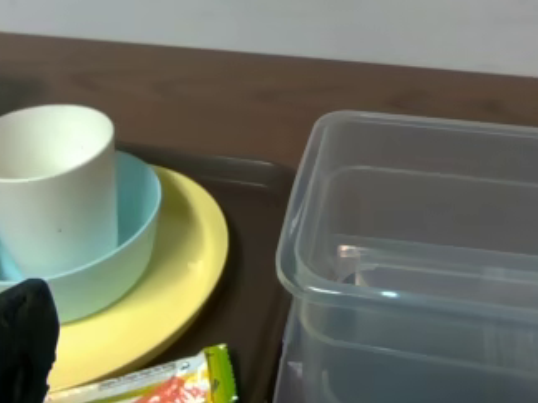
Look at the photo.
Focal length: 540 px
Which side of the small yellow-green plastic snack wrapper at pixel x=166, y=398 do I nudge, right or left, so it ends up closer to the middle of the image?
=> Left
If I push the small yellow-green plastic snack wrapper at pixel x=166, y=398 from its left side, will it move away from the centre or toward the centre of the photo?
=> Toward the centre
